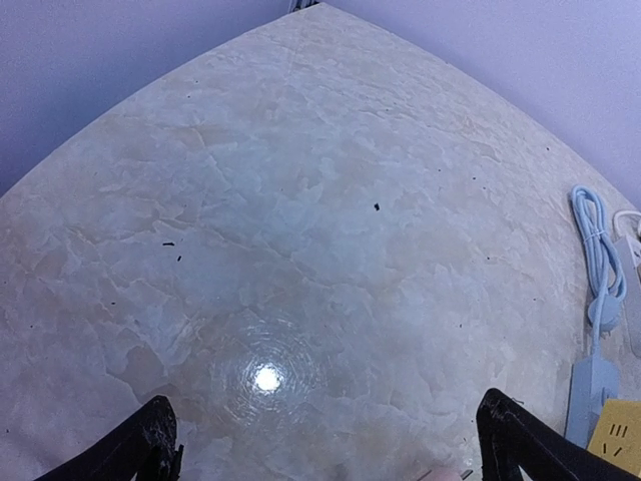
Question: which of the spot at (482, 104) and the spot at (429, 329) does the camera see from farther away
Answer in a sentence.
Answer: Depth comparison of the spot at (482, 104) and the spot at (429, 329): the farther is the spot at (482, 104).

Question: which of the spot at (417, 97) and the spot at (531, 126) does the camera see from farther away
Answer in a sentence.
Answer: Depth comparison of the spot at (417, 97) and the spot at (531, 126): the farther is the spot at (531, 126).

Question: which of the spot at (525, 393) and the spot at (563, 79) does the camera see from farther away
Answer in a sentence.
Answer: Depth comparison of the spot at (525, 393) and the spot at (563, 79): the farther is the spot at (563, 79).

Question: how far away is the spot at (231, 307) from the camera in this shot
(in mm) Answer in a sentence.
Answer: The camera is separated from the spot at (231, 307) by 208 millimetres.

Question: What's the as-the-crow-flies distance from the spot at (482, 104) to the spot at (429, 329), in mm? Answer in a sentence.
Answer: The 3D distance between the spot at (482, 104) and the spot at (429, 329) comes to 367 millimetres.

